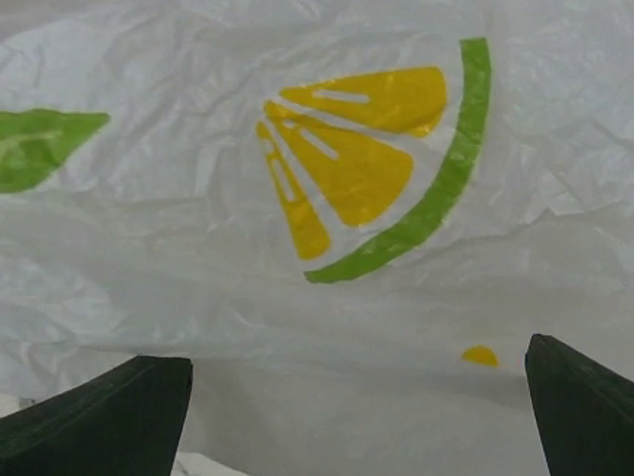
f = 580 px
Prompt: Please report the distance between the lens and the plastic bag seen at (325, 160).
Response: 18.6 cm

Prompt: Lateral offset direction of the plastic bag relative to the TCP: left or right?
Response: left

